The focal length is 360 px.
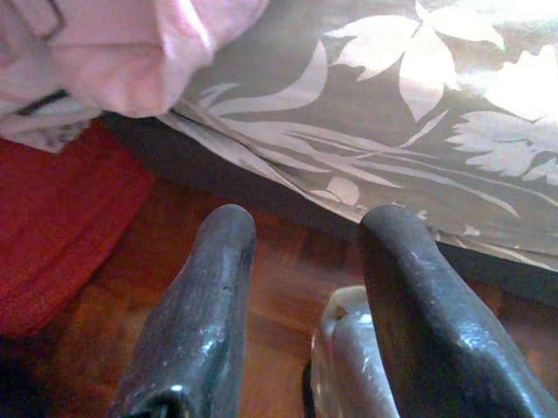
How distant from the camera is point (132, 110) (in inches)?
7.53

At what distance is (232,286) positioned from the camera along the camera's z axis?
6.6 centimetres

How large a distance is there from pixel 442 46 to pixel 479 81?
0.084ft

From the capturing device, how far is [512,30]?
16.1 centimetres

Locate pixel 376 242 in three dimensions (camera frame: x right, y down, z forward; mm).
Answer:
(24, 9, 87)

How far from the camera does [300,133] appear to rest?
0.820ft

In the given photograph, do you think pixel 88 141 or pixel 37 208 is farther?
pixel 88 141

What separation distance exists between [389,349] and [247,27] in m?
0.163

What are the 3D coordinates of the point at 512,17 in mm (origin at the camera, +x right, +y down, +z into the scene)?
(107, -88, 160)

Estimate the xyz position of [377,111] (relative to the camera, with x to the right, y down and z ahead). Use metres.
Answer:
(0.056, -0.056, 0.202)

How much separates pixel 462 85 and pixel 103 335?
0.546m

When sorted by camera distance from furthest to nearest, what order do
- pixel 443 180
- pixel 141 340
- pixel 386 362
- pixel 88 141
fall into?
pixel 88 141
pixel 443 180
pixel 386 362
pixel 141 340

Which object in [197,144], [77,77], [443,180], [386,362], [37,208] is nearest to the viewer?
[386,362]

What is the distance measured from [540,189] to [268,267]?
0.388 metres

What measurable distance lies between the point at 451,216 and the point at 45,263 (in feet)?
1.474

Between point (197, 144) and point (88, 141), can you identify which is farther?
point (88, 141)

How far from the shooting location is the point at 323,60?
0.605ft

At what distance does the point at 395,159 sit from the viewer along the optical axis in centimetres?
24.0

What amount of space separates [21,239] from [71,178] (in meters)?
0.084

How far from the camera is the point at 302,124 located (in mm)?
238

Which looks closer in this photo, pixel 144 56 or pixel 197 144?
pixel 144 56

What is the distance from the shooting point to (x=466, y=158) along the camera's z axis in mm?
212

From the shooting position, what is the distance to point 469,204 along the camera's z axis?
268 mm
